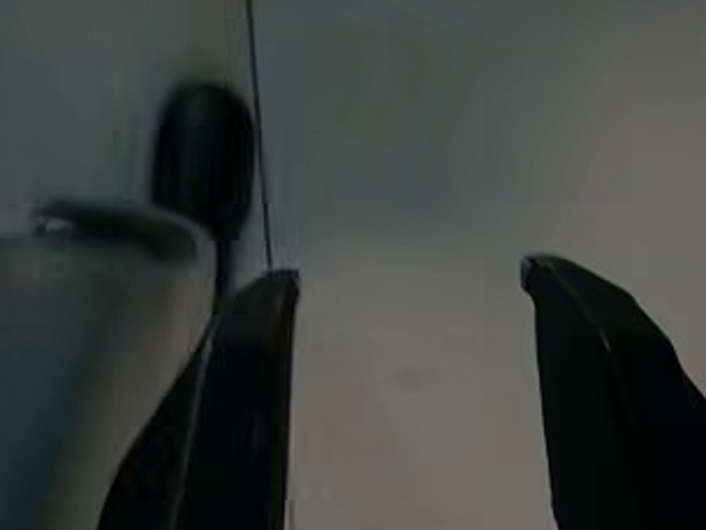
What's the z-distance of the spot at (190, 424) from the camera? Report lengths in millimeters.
81 millimeters.

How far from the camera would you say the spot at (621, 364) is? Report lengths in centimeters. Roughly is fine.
8 centimeters.

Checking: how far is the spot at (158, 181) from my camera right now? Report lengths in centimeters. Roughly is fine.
68 centimeters.

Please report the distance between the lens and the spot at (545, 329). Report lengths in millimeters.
105 millimeters.

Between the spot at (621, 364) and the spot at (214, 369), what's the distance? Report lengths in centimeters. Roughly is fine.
4 centimeters.

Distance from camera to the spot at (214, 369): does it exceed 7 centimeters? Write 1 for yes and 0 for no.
1

